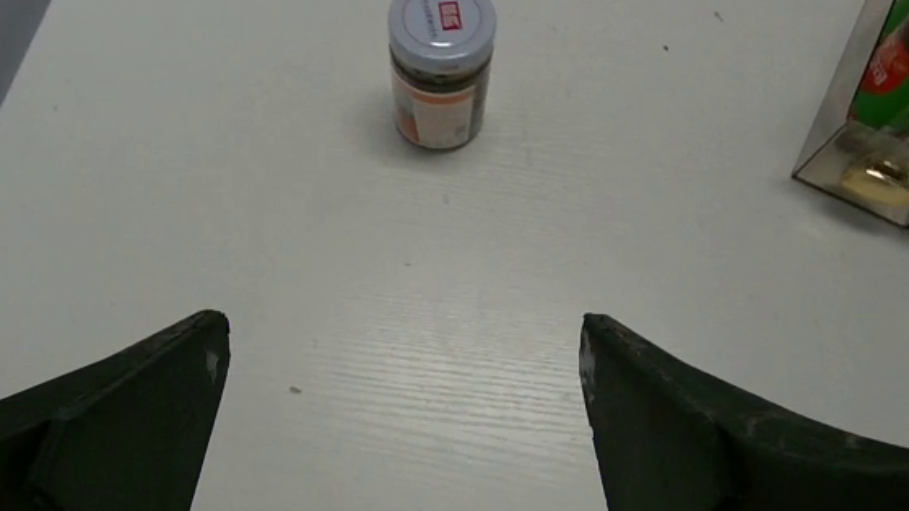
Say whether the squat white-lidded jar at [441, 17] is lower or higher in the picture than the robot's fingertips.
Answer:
In the picture, the squat white-lidded jar at [441, 17] appears higher than the robot's fingertips.
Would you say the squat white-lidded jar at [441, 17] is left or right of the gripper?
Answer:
I'm going with right.
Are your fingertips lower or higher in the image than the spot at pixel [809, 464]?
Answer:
In the image, the fingertips appear higher than the spot at pixel [809, 464].
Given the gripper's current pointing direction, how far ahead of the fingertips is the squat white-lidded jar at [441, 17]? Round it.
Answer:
Estimated 25cm.
